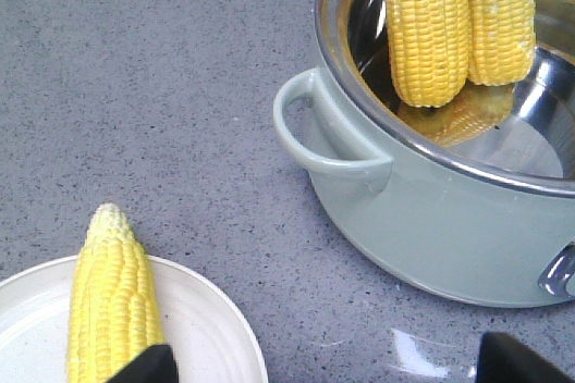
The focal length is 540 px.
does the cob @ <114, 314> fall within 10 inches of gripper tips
Yes.
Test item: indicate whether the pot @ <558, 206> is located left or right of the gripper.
Right.
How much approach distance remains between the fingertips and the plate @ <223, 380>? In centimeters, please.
Roughly 15.6 centimeters.
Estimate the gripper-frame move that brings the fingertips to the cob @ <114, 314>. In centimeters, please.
10.7 centimeters to the left, 6.6 centimeters down and 14.5 centimeters forward.
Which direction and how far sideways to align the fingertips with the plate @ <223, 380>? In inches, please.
2.2 inches to the left.
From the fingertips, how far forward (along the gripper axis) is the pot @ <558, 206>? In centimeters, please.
Roughly 12.6 centimeters.
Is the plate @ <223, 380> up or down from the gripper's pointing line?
Down.
